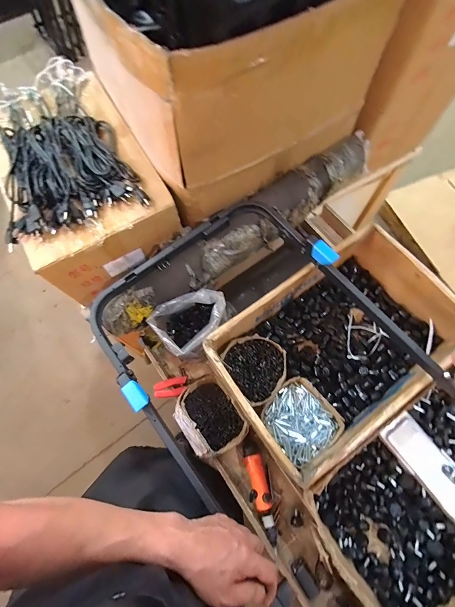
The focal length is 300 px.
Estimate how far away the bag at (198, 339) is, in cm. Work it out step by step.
Edges: (146, 321), (226, 321)
Physical span ≈ 19.9 cm
Span in pixels = 226 − 146 = 80 px
Depth = focal length × physical span / span in pixels = 300 × 19.9 / 80 = 74.6 cm
